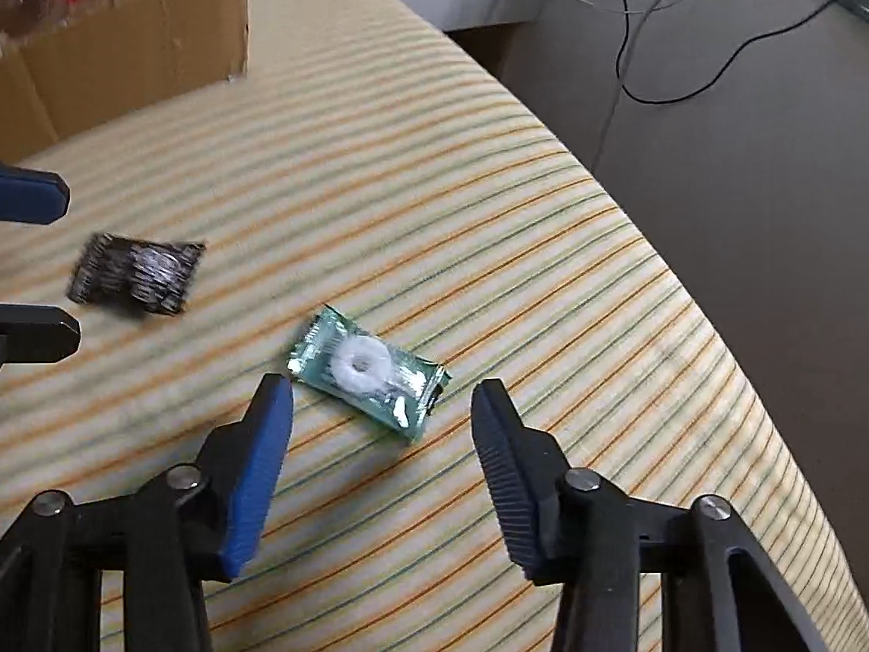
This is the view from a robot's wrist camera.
Q1. Looking at the green mint packet @ (337, 357), how wide is it? Round it.
A1. ~2 centimetres

Q2. Give the 3D distance separating the green mint packet @ (337, 357) and the cardboard box @ (156, 27). Round it.
A2. ~15 centimetres

Q3. I'm curious how long the green mint packet @ (337, 357) is. Round it.
A3. ~5 centimetres

